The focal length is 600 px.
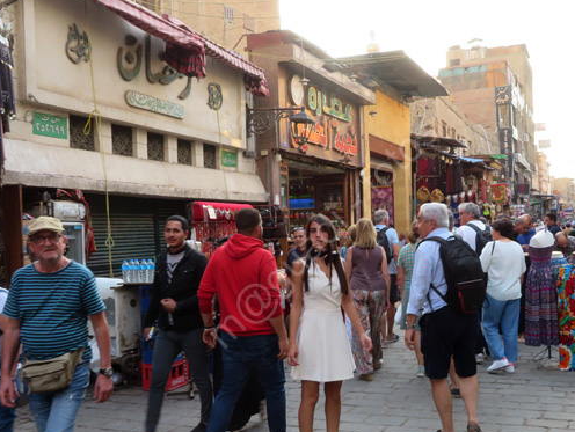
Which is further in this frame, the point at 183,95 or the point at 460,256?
the point at 183,95

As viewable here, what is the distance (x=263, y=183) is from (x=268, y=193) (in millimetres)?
310

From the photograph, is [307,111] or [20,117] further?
[307,111]

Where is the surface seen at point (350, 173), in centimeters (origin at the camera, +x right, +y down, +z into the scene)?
(218, -146, 2048)

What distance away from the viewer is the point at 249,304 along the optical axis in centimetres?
439

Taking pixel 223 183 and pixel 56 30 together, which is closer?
pixel 56 30

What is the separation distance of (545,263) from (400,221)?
52.5 feet

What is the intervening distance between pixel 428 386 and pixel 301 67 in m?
11.4

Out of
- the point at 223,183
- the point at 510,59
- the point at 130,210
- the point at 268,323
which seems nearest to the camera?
the point at 268,323

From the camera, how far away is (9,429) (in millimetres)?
3794

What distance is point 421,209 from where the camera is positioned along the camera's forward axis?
5072mm

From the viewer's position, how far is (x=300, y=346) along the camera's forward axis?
4351 millimetres

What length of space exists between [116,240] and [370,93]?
39.8ft

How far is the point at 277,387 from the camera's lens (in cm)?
450

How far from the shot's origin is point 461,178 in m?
24.7

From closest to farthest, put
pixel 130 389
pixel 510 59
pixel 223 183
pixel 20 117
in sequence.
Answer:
pixel 130 389 → pixel 20 117 → pixel 223 183 → pixel 510 59

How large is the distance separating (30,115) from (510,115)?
53.8 metres

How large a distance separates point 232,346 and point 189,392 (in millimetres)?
2536

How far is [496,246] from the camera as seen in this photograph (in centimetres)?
708

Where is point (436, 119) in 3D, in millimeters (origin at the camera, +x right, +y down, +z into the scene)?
(7805, -5022, 31057)

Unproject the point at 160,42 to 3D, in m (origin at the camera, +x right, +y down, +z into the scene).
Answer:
(-2.47, -3.40, 12.06)

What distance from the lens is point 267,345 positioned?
14.4 feet

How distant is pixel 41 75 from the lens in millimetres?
9324
